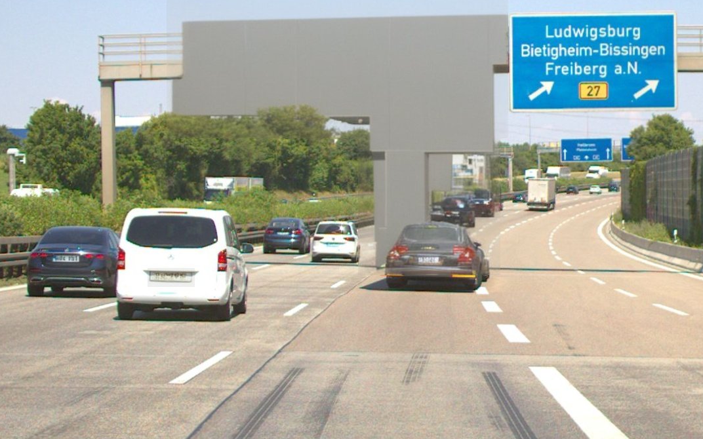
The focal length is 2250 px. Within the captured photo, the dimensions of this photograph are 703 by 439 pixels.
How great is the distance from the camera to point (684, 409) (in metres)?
19.9

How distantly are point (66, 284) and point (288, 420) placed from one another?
2780cm

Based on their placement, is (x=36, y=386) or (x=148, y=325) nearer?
(x=36, y=386)

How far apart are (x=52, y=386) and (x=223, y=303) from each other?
13.5 metres

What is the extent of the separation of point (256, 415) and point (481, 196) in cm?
3649

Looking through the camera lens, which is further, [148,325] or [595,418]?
[148,325]

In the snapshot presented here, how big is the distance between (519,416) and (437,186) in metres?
36.4

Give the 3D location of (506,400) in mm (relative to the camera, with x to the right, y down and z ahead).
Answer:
(1445, 1683, 20902)

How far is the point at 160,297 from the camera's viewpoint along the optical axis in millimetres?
35459

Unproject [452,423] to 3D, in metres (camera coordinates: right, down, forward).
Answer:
(0.82, 1.66, 18.38)

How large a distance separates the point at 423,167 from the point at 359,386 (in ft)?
107

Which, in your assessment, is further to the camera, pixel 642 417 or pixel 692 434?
pixel 642 417

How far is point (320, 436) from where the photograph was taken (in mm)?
16955

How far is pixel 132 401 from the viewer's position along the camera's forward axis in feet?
66.4

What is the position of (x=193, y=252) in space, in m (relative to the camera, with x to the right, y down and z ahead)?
(-2.48, 0.52, 35.47)

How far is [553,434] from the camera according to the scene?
56.6ft

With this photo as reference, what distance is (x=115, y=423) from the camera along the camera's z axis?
17803mm

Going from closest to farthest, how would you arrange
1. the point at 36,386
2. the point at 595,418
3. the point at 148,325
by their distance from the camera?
the point at 595,418
the point at 36,386
the point at 148,325

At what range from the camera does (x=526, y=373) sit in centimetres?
2473

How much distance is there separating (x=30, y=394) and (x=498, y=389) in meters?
4.63

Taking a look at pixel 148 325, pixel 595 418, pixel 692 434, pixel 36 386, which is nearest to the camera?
pixel 692 434

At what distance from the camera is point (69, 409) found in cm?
1931

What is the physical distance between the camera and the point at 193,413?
61.7 feet
